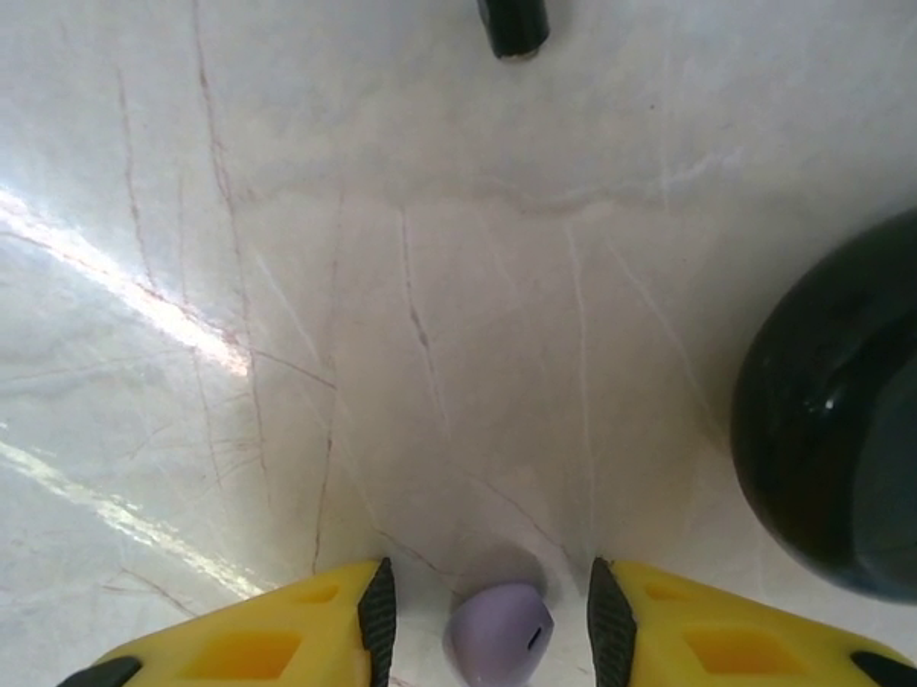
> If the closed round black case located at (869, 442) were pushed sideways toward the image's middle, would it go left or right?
left
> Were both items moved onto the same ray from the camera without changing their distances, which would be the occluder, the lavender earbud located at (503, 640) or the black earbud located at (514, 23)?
the black earbud
